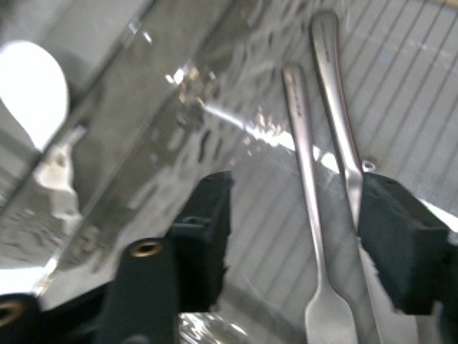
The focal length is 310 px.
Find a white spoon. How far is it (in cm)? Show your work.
Position in the image: (29, 82)
Edges: (8, 108), (60, 70)
Apparent size = √((60 − 8)² + (108 − 70)²) = 64 px
Actual size ≈ 4.2 cm
Distance from the camera = focal length × actual size / apparent size = 310 × 4.2 / 64 = 20.3 cm
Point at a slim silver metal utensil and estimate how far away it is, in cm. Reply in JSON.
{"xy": [328, 317], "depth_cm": 15.3}
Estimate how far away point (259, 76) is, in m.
0.175
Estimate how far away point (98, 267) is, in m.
0.178
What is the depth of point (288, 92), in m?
0.186
